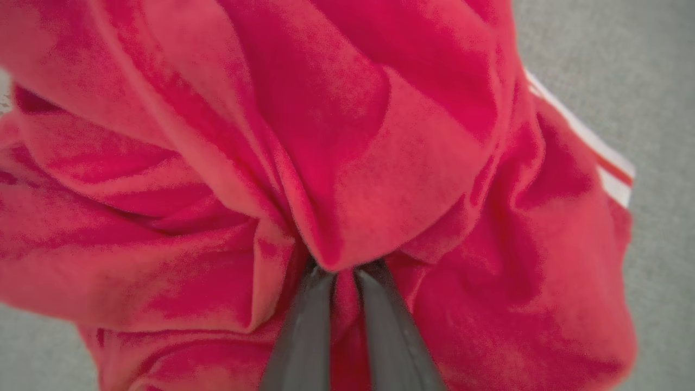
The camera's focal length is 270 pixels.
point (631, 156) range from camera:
9.9 cm
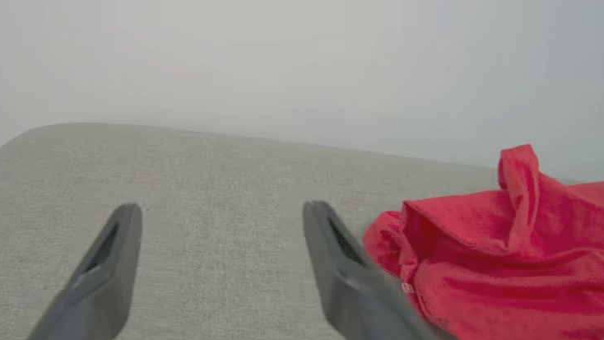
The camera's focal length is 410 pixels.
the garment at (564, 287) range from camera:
24.5 cm
